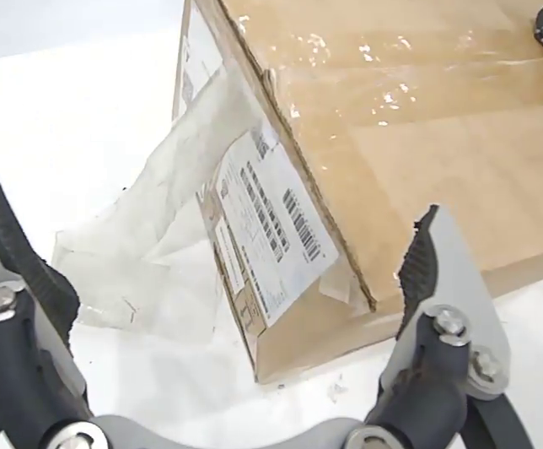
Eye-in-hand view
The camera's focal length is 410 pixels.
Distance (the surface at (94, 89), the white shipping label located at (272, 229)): 10.5 inches
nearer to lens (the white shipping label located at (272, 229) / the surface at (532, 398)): the white shipping label located at (272, 229)
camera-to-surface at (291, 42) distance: 8.3 inches
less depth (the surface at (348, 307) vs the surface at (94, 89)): the surface at (348, 307)
